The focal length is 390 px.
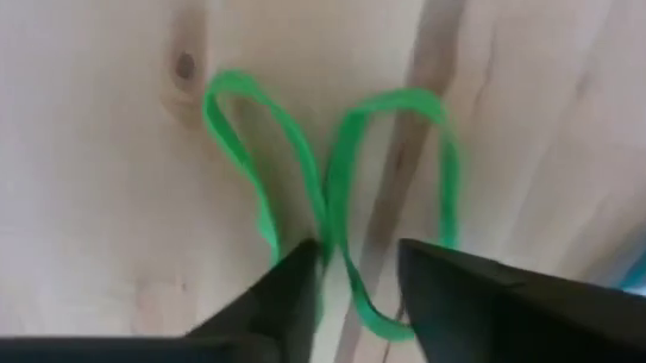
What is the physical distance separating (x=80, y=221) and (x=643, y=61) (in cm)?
14.9

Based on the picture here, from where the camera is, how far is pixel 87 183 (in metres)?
0.094

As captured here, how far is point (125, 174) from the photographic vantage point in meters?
0.094

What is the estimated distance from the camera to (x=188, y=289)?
0.110 m

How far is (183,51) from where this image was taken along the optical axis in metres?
0.084

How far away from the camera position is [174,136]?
91 millimetres

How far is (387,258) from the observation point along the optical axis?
0.114m

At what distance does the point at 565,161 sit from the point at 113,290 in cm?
13.2

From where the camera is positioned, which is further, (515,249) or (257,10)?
(515,249)

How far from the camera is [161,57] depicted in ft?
0.275

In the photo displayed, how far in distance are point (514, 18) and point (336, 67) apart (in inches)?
1.68

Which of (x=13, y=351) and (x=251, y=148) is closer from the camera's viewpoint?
(x=13, y=351)

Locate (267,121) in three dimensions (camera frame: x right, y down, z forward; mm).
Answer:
(-13, -14, 93)

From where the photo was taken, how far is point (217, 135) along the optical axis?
9.1 cm

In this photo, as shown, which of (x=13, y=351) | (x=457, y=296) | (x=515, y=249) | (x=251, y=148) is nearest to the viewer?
(x=13, y=351)

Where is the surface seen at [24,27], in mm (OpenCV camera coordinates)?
(-61, -32, 78)

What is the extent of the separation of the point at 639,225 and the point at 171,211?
5.51 inches

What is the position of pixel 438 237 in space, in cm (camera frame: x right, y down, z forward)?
(3.4, 1.6, 11.3)

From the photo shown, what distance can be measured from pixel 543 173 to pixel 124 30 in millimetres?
111

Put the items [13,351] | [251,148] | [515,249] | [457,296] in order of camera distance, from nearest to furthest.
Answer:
[13,351], [457,296], [251,148], [515,249]

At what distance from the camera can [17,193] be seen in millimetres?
93

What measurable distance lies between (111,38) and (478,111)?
87mm
